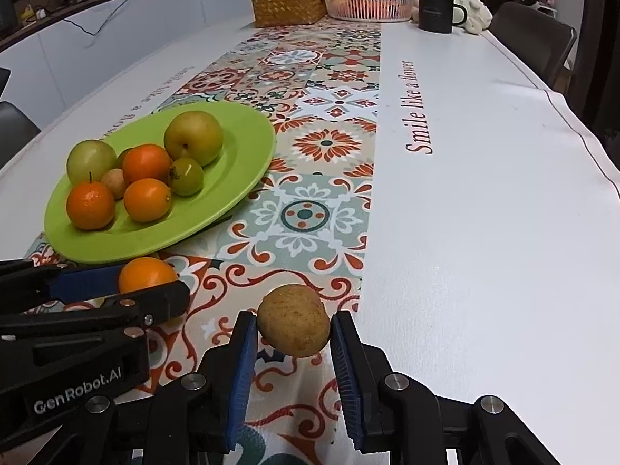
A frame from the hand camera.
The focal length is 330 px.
I'd like to know which is nearer the camera: the dark mug at column 436, row 13 or the brown kiwi at column 293, row 320.
the brown kiwi
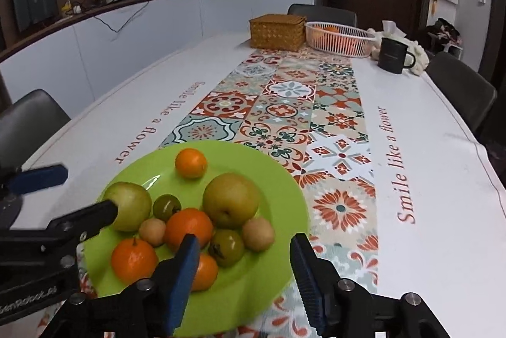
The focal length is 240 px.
I'd like to know which is nearer the camera: the white basket at column 338, row 39 or the small brown fruit at column 259, row 233.
the small brown fruit
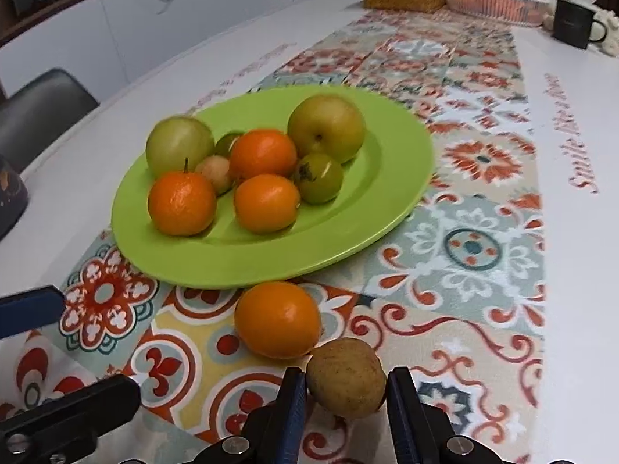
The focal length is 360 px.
I'd like to know which is nearer the camera: the loose orange at column 276, row 319 or the small brown fruit at column 347, row 384.
the small brown fruit
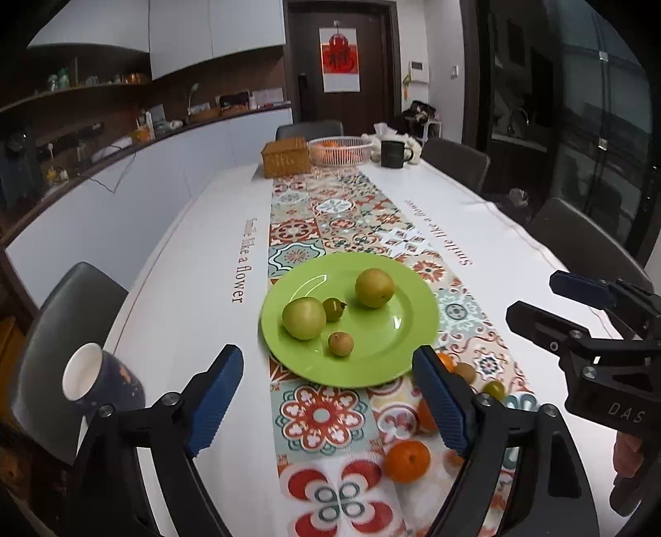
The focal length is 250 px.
I'd like to know which is nearer the camera: the small green fruit at column 334, row 309 or the green plate at column 383, row 359.
the green plate
